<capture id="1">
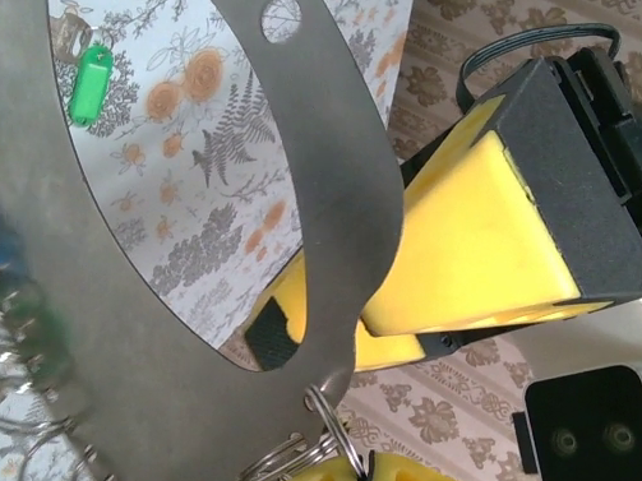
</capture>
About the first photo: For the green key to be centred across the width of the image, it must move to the right.
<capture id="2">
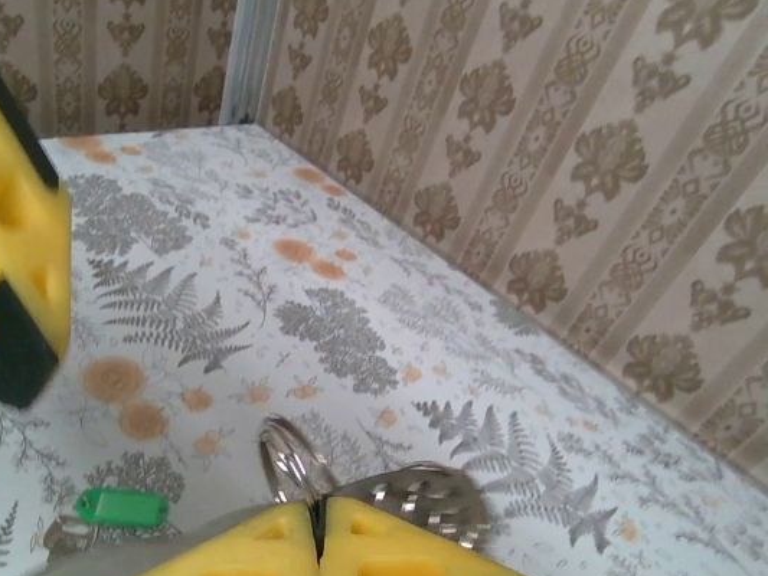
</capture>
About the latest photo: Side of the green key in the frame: left.
